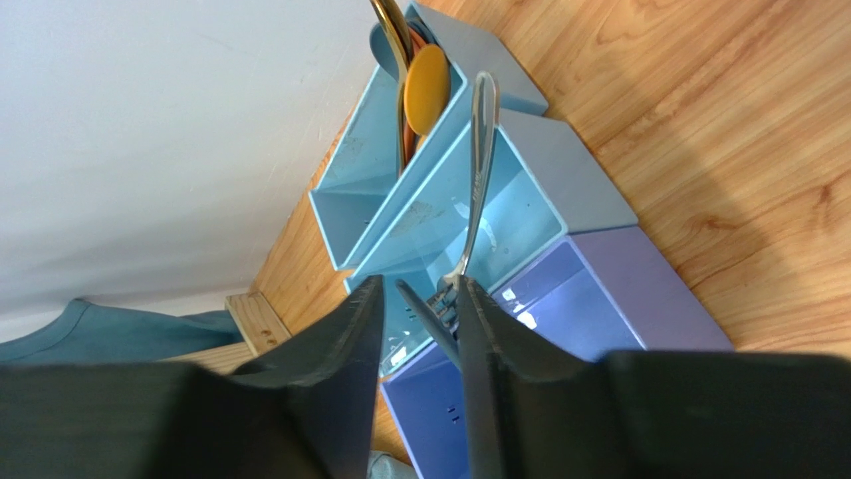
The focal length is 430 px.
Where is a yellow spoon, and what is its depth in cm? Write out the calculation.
Pixel: (427, 84)
Endpoints: (422, 136), (431, 44)
Span in the image = √((431 − 422)² + (136 − 44)²) = 92 px
Actual span ≈ 4.4 cm
Depth = focal length × actual span / span in the image = 430 × 4.4 / 92 = 20.6 cm
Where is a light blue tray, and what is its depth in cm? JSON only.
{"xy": [359, 197], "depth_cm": 36.1}
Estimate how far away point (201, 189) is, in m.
0.45
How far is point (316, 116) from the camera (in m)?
0.42
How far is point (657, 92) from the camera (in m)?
0.21
